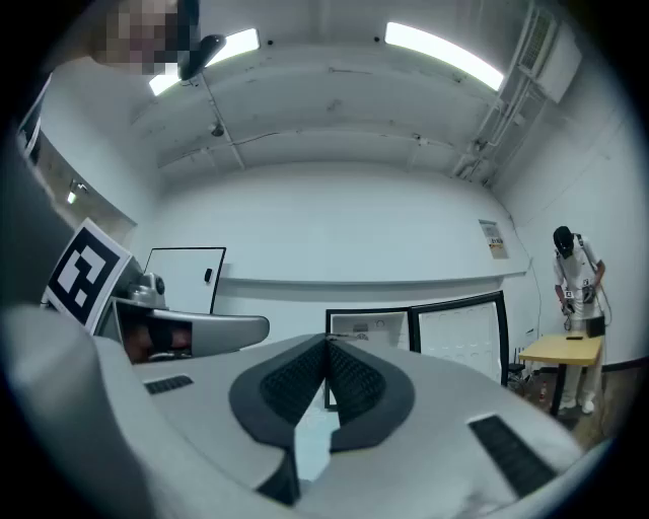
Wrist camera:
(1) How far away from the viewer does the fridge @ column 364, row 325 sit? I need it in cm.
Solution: 83cm
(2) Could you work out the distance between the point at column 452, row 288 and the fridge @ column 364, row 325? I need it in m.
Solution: 1.11m
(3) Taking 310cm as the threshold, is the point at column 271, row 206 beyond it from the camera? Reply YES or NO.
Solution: NO
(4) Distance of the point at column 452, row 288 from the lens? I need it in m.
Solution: 1.24m
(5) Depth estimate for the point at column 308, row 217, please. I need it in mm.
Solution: 1458mm
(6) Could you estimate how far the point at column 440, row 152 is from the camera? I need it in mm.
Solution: 1454mm
